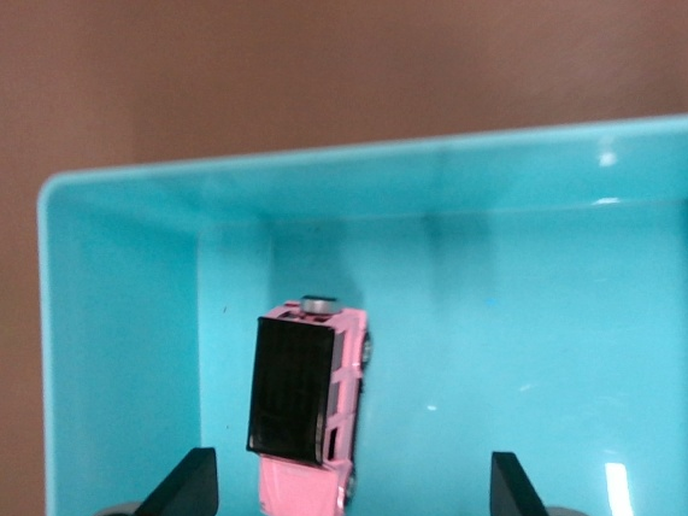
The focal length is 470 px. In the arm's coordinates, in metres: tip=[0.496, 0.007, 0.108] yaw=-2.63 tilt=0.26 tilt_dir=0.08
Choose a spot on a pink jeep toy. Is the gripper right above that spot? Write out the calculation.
Pink jeep toy: at (311, 356)
Spot straight below the gripper: (411, 394)
Offset right in the picture ≈ -0.036 m
Offset up in the picture ≈ 0.029 m
Picture right, in the arm's axes = (cos(yaw), sin(yaw)) = (cos(-2.63), sin(-2.63)) = (-0.872, -0.490)
Picture up, in the arm's axes = (-sin(yaw), cos(yaw)) = (0.490, -0.872)
Move = offset right * picture right + offset up * picture up = -0.036 * (-0.872, -0.490) + 0.029 * (0.490, -0.872) = (0.046, -0.008) m
New position = tip + move = (0.496, 0.007) + (0.046, -0.008) = (0.542, -0.001) m
Length of the move = sqrt(0.046^2 + (-0.008)^2) = 0.047 m
Lined up (within 0.02 m)? 0.047 >= 0.02, so no
